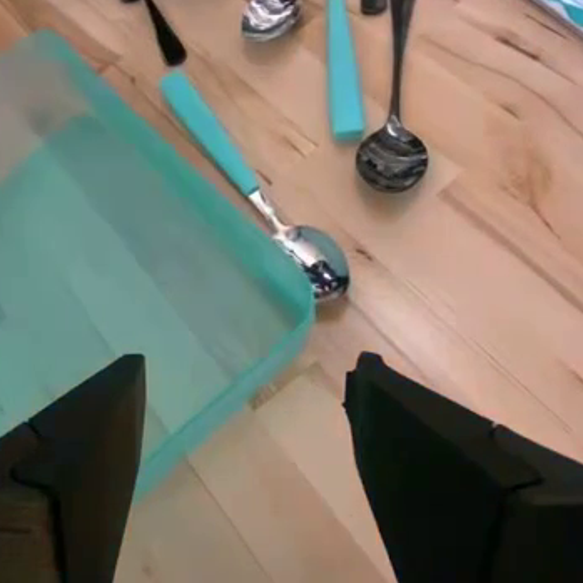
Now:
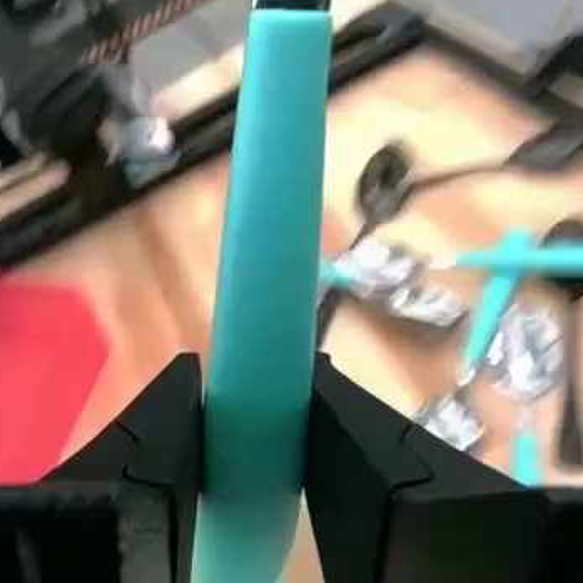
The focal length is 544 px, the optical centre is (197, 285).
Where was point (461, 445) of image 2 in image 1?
[284, 20]
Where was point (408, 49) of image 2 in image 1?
out of view
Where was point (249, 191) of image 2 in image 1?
out of view
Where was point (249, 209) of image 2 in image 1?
out of view
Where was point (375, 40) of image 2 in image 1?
out of view
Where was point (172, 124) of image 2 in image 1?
out of view
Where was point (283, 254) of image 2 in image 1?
out of view
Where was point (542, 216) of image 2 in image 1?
out of view
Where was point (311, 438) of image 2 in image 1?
on the gripper
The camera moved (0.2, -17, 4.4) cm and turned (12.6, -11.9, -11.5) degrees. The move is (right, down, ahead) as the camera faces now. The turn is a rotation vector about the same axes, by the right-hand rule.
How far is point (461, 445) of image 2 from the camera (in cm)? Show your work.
Match in image 1: (284, 20)
Lens distortion: small
With the camera's turn undone = (284, 20) rotated by (-12.6, 11.9, 11.5) degrees = (434, 176)
Parallax in y = 176 - 445 = -269 px
Pixels from centre = 176 - 285 = -109 px
Depth = (focal length * move down - pixels from centre * move ahead) / parallax = (544 * (-17) - (-109) * 4.4) / (-269) = (-9248 - (-479.6)) / (-269) = -8768.4 / (-269) = 32.6 cm
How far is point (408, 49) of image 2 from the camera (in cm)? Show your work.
Match in image 1: out of view, so can't triangulate
Depth by eye: about 56.8 cm
